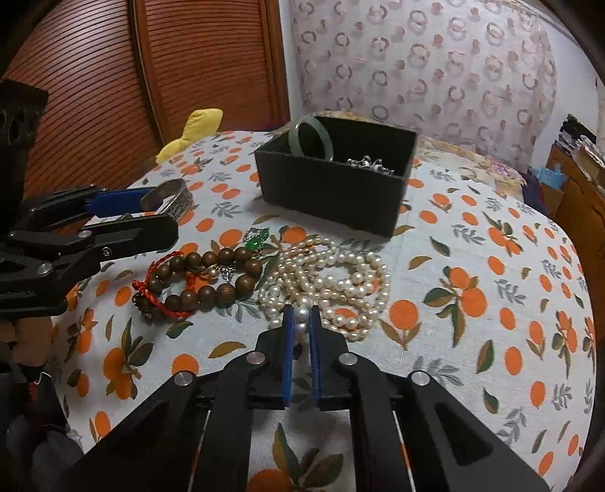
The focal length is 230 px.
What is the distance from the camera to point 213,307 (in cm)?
15.2

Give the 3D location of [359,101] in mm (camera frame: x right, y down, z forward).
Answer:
(512, -1356, 1692)

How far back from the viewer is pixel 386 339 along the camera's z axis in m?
0.128

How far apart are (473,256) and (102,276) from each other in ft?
1.183

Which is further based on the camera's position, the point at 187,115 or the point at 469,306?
the point at 187,115

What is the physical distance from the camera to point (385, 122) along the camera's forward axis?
171.4 centimetres

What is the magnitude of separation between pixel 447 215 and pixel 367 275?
0.405 feet

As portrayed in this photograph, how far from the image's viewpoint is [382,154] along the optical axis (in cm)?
24.0

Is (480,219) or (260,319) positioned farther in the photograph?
(480,219)

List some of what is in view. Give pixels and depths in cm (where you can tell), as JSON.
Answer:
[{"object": "black box", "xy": [329, 189], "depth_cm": 17.6}, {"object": "wooden bead bracelet", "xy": [204, 280]}, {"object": "pearl necklace", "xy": [333, 280]}, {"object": "tablecloth", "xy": [473, 341], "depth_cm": 11.6}]

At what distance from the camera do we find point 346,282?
0.150m

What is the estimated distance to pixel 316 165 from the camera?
16.5cm

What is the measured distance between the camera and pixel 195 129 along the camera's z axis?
0.509 metres

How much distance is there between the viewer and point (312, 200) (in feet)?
0.636

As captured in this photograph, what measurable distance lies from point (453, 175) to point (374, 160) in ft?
0.396

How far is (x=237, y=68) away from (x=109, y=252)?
1.163m

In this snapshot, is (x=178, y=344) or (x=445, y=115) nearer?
(x=178, y=344)

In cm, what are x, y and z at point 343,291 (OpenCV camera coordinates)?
(2.7, 2.3, 14.7)
